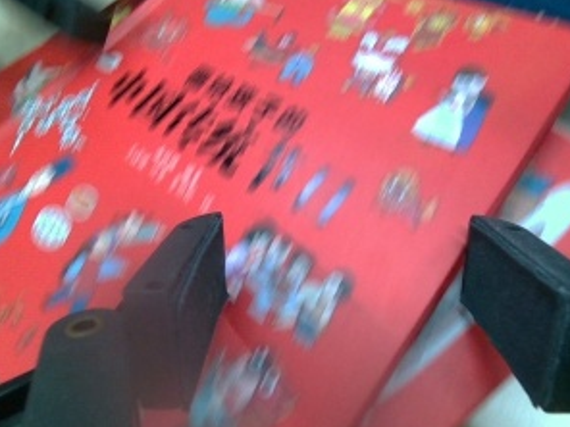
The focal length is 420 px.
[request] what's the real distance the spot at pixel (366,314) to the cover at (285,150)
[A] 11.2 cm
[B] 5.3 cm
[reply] [B] 5.3 cm
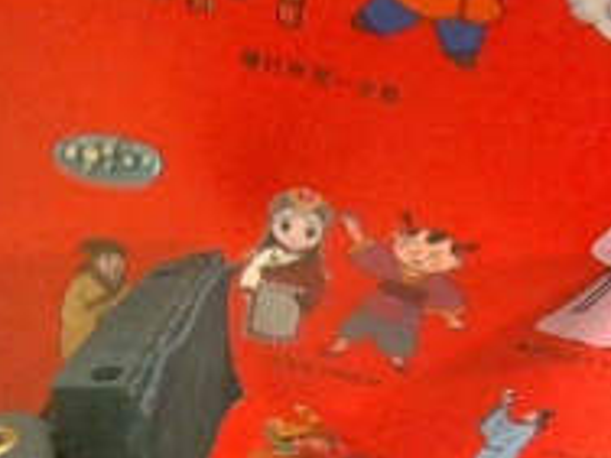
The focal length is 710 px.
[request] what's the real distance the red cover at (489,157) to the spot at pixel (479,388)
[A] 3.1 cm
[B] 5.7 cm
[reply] [B] 5.7 cm
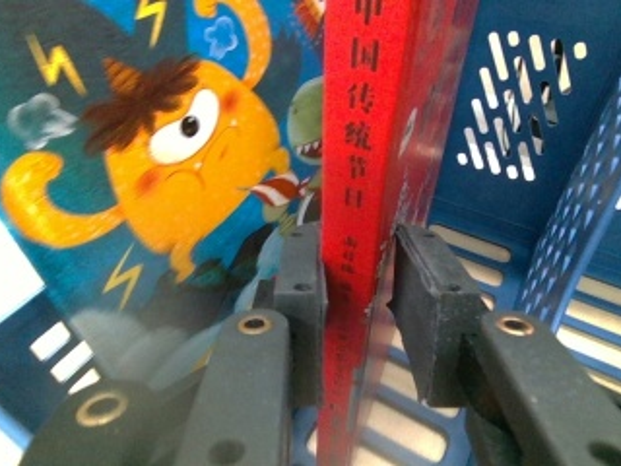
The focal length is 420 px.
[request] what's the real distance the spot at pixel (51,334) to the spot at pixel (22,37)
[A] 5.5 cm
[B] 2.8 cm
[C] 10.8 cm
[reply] [C] 10.8 cm
